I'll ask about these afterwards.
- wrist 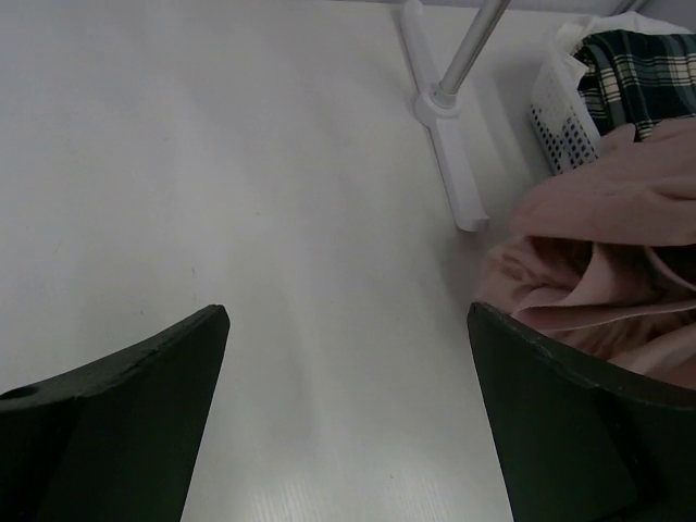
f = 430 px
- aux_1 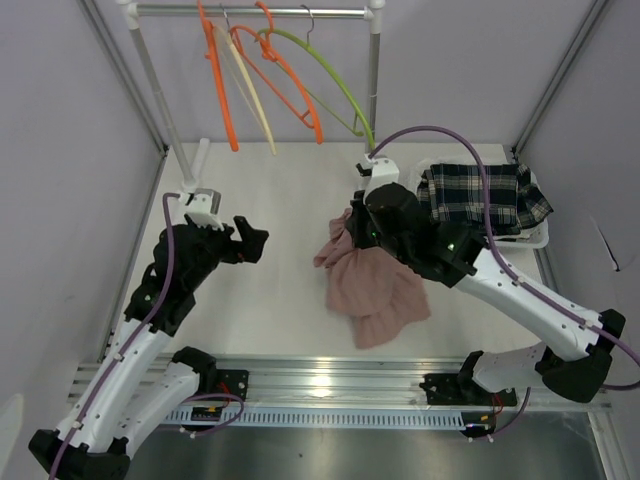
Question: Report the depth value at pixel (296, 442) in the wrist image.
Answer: 14.1 in

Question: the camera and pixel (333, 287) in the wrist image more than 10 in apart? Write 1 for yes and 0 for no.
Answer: 1

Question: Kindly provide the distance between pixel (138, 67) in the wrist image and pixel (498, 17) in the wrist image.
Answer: 15.7 in

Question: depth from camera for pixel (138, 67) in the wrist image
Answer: 18.9 in

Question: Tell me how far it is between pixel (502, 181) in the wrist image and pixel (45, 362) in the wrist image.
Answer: 20.7 in

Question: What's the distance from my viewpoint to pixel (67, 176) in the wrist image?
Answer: 16.0 in

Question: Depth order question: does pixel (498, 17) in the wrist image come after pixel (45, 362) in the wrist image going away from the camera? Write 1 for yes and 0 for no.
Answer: 1

